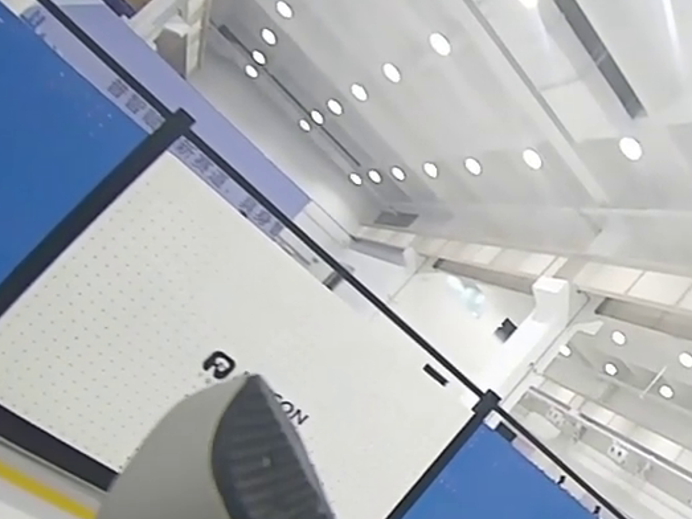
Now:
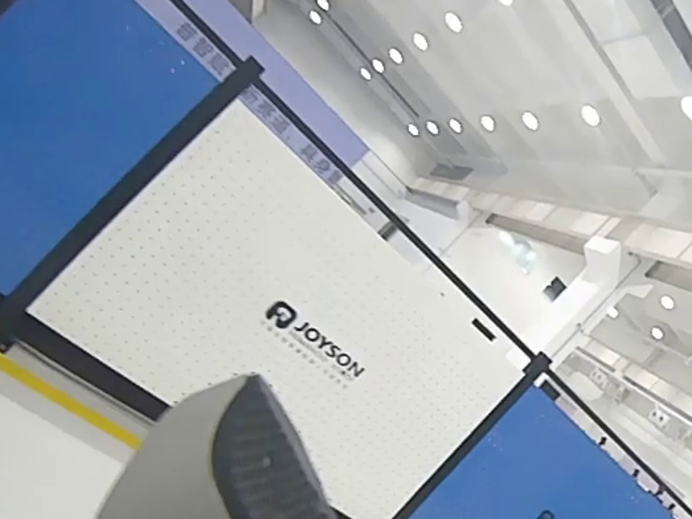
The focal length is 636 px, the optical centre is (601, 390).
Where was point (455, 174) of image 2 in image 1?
[400, 221]
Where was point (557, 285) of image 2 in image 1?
[508, 326]
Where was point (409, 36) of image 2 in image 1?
[347, 87]
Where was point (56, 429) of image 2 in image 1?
out of view
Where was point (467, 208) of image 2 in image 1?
[414, 254]
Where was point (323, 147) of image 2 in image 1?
[262, 199]
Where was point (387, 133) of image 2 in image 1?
[328, 183]
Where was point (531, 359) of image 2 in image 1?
[480, 398]
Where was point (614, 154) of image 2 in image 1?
[557, 195]
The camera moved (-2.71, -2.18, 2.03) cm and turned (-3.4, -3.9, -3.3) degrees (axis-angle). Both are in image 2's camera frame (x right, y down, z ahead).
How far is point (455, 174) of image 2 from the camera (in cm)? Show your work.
Match in image 1: (400, 221)
Lens distortion: small
Without the rotation = (400, 221) rotated by (3.4, 3.9, 3.3) degrees = (455, 173)
Disparity in y = 173 − 174 = -1 px, too small to triangulate
Depth by eye ≈ 1414.8 cm
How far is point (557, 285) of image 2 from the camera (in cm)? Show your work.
Match in image 1: (508, 326)
Lens distortion: small
Without the rotation = (508, 326) rotated by (3.4, 3.9, 3.3) degrees = (556, 284)
Disparity in x = 556 − 557 = -1 px, too small to triangulate
Depth by eye ≈ 1314.8 cm
